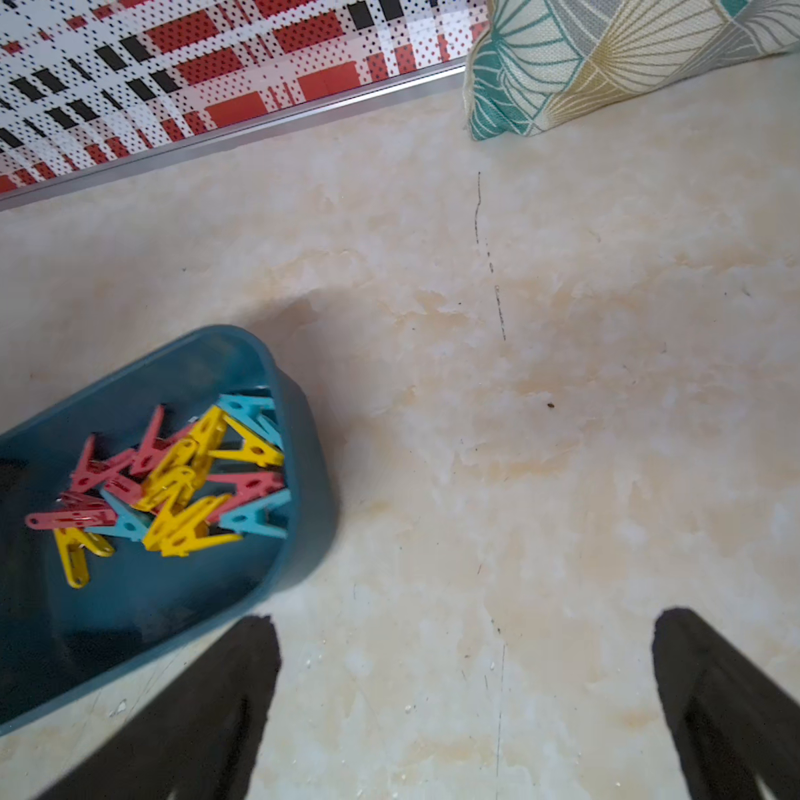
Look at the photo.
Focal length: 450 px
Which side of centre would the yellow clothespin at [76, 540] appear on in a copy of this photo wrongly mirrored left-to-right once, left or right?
right

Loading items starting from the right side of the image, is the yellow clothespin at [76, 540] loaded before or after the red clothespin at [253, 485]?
after

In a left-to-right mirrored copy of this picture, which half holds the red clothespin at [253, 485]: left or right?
right

